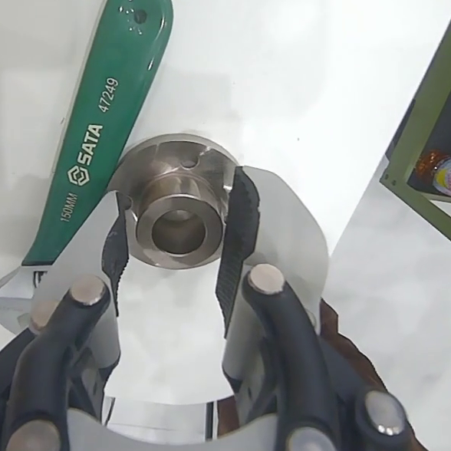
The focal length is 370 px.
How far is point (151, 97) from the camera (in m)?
0.13
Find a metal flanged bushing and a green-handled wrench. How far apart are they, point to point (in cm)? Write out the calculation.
Metal flanged bushing: at (176, 179), depth ~ 12.6 cm
Green-handled wrench: at (131, 36), depth ~ 11.3 cm
Offset across the image ~ 4.5 cm
Depth offset = 12.6 - 11.3 = 1.3 cm
Straight-line distance = sqrt(offset across the image**2 + depth offset**2) = sqrt(4.5**2 + 1.3**2) = 4.7 cm
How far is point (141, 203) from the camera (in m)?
0.13
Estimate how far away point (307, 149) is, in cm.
13.9
